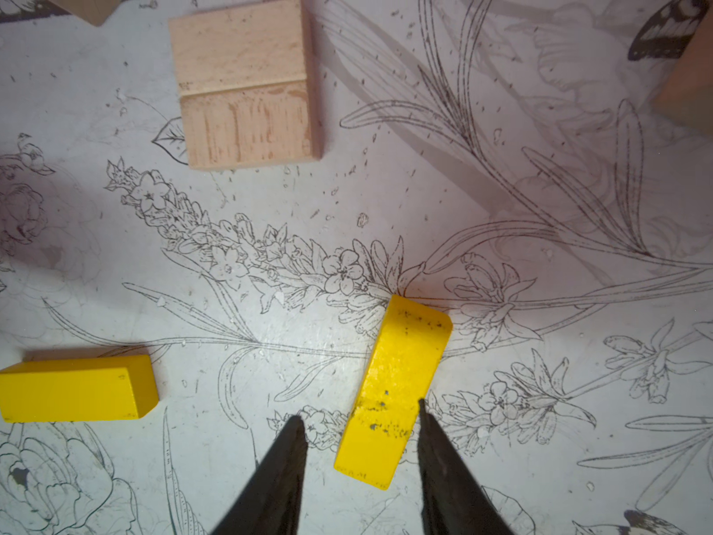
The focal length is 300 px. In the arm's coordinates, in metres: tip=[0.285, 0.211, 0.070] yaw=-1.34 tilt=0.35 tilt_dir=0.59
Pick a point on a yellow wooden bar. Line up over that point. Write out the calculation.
Yellow wooden bar: pixel (416, 327)
Spot straight below the gripper: (376, 361)
Error right in the image ≈ 0.018 m
Error up in the image ≈ 0.017 m
Image right, in the arm's axes = (cos(yaw), sin(yaw)) = (cos(-1.34), sin(-1.34)) = (0.229, -0.973)
Image up, in the arm's axes = (-sin(yaw), cos(yaw)) = (0.973, 0.229)
Move = error right × image right + error up × image up = 0.018 × (0.229, -0.973) + 0.017 × (0.973, 0.229) = (0.021, -0.014) m
Goal = tip + move = (0.285, 0.211) + (0.021, -0.014) = (0.306, 0.197) m
Distance to move = √(0.021² + (-0.014)²) = 0.025 m
Lined up before moving (within 0.02 m)? 0.025 ≥ 0.02, so no
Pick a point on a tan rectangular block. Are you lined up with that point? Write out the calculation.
Tan rectangular block: pixel (244, 45)
Spot straight below the gripper: (376, 361)
Error right in the image ≈ -0.057 m
Error up in the image ≈ 0.130 m
Image right, in the arm's axes = (cos(yaw), sin(yaw)) = (cos(-1.34), sin(-1.34)) = (0.229, -0.973)
Image up, in the arm's axes = (-sin(yaw), cos(yaw)) = (0.973, 0.229)
Move = error right × image right + error up × image up = -0.057 × (0.229, -0.973) + 0.130 × (0.973, 0.229) = (0.113, 0.085) m
Goal = tip + move = (0.285, 0.211) + (0.113, 0.085) = (0.398, 0.296) m
Distance to move = √(0.113² + 0.085²) = 0.141 m
Lined up (within 0.02 m)? 0.141 ≥ 0.02, so no
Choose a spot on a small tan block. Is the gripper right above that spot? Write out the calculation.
Small tan block: pixel (244, 127)
Spot straight below the gripper: (376, 361)
Error right in the image ≈ -0.059 m
Error up in the image ≈ 0.100 m
Image right, in the arm's axes = (cos(yaw), sin(yaw)) = (cos(-1.34), sin(-1.34)) = (0.229, -0.973)
Image up, in the arm's axes = (-sin(yaw), cos(yaw)) = (0.973, 0.229)
Move = error right × image right + error up × image up = -0.059 × (0.229, -0.973) + 0.100 × (0.973, 0.229) = (0.084, 0.080) m
Goal = tip + move = (0.285, 0.211) + (0.084, 0.080) = (0.369, 0.291) m
Distance to move = √(0.084² + 0.080²) = 0.116 m
Lined up (within 0.02 m)? 0.116 ≥ 0.02, so no
